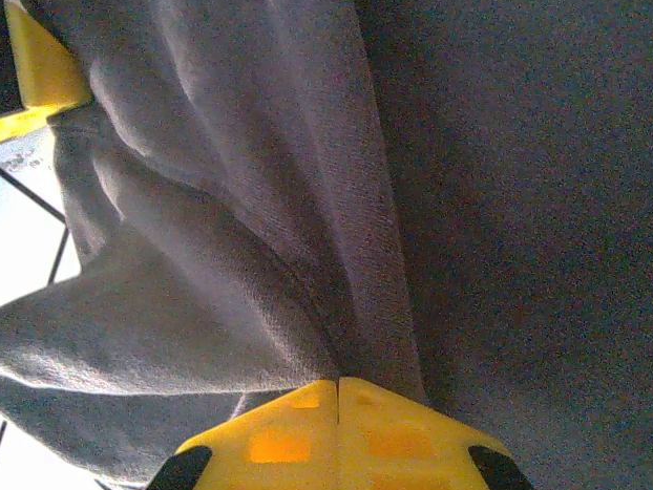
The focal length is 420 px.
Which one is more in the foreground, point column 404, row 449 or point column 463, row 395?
point column 404, row 449
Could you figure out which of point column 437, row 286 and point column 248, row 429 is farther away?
point column 437, row 286
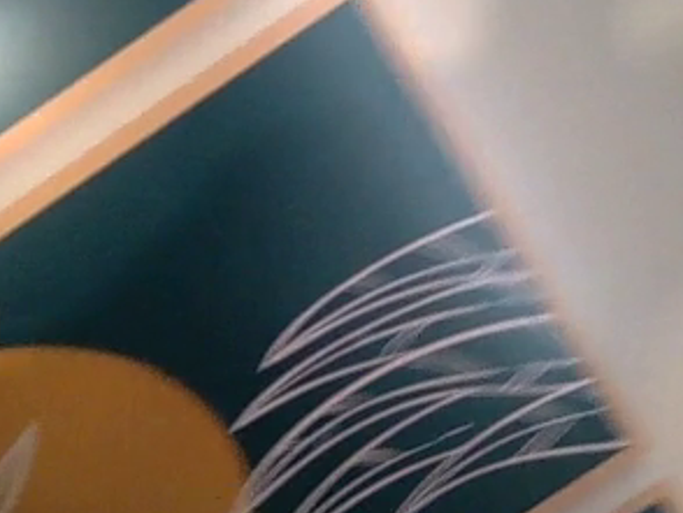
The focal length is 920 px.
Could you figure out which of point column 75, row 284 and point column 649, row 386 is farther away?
point column 649, row 386
